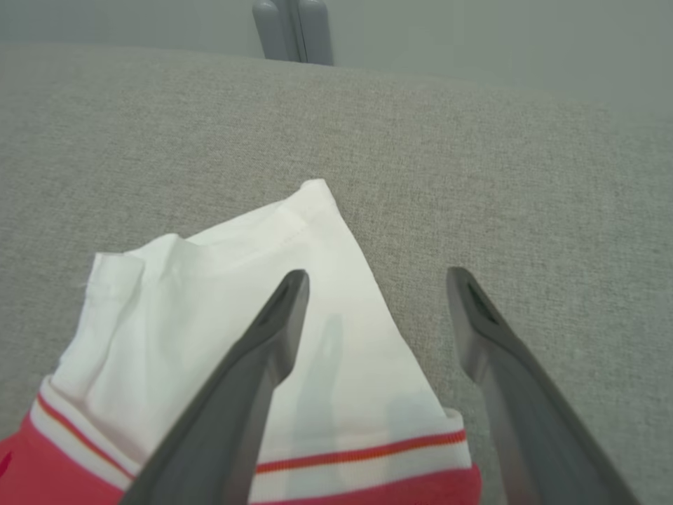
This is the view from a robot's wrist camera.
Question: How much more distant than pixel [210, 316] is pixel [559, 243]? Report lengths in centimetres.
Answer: 2.3

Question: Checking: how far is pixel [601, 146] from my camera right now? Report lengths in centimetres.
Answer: 19.9

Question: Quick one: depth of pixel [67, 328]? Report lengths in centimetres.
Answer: 15.3

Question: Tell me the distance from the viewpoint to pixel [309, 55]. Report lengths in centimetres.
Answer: 55.2

